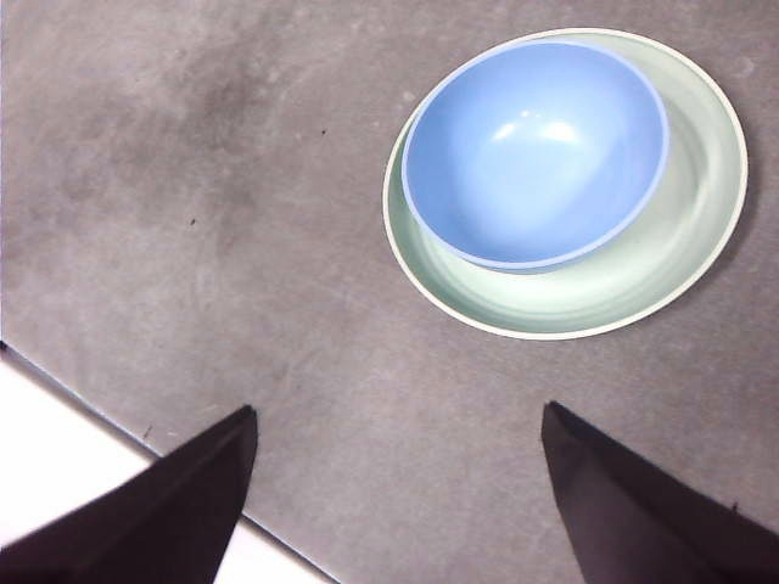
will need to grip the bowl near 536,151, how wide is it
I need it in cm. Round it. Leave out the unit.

14

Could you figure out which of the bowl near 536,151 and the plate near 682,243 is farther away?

bowl

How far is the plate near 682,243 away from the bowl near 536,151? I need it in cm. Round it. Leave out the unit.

11

